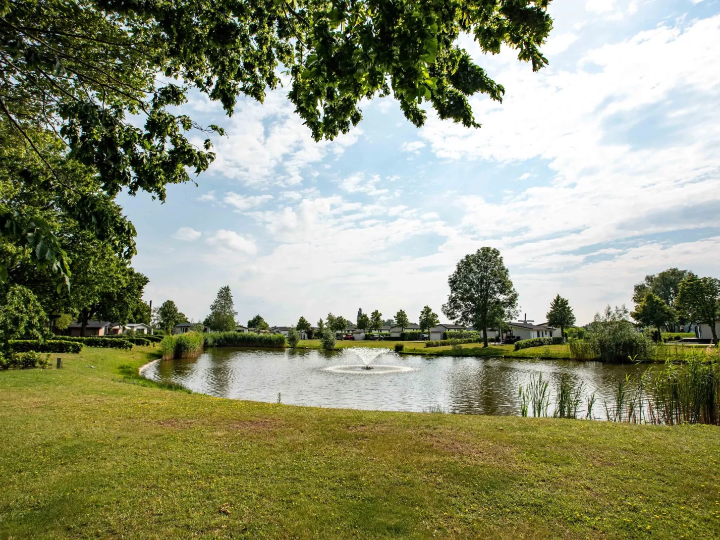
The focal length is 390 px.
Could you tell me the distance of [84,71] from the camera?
7841 mm

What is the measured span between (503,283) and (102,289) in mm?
44341

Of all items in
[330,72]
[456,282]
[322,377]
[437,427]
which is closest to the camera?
[330,72]

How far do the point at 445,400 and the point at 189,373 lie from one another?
17.9 meters

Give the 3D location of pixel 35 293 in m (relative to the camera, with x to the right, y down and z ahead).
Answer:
(-19.76, 1.44, 23.15)

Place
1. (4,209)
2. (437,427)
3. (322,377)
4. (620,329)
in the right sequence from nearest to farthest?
(4,209), (437,427), (322,377), (620,329)

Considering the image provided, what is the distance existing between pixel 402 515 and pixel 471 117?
5.18 metres

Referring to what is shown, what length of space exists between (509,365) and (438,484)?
30.0 m

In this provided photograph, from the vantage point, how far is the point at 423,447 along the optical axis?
6.95 metres

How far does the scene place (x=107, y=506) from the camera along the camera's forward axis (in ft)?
15.6

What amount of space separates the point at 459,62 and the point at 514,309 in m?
50.3

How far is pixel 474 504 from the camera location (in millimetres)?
4944

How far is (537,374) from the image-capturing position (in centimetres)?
2561

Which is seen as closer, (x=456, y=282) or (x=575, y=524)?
(x=575, y=524)

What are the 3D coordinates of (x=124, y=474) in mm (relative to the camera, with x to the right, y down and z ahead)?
(-3507, 3044, 5695)

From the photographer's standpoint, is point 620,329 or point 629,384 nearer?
point 629,384

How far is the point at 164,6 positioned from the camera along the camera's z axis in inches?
210

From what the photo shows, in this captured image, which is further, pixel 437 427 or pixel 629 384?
pixel 629 384

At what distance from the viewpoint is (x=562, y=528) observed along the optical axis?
14.5ft

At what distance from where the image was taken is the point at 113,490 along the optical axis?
5.18 meters

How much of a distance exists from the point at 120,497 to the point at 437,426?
19.6ft

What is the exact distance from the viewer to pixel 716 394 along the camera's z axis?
10.2m

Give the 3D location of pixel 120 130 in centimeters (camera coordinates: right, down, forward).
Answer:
(-350, -203, 558)
